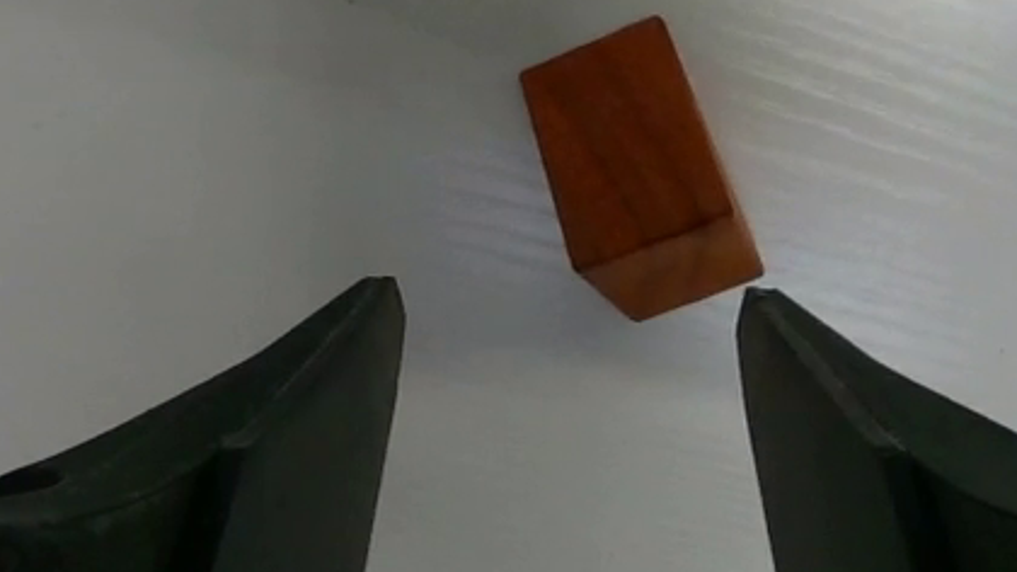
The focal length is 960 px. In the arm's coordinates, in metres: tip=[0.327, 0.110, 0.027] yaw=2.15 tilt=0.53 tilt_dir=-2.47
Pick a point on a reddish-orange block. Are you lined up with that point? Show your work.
Reddish-orange block: at (654, 231)
Going straight down, the gripper lands at: (566, 269)
Error right in the image ≈ 0.015 m
Error up in the image ≈ 0.007 m
Image right, in the arm's axes = (cos(yaw), sin(yaw)) = (cos(2.15), sin(2.15)) = (-0.547, 0.837)
Image up, in the arm's axes = (-sin(yaw), cos(yaw)) = (-0.837, -0.547)
Move = error right × image right + error up × image up = 0.015 × (-0.547, 0.837) + 0.007 × (-0.837, -0.547) = (-0.014, 0.009) m
Goal = tip + move = (0.327, 0.110) + (-0.014, 0.009) = (0.313, 0.119) m
Length of the move = √((-0.014)² + 0.009²) = 0.017 m
Lined up (within 0.02 m)? 0.017 < 0.02, so yes
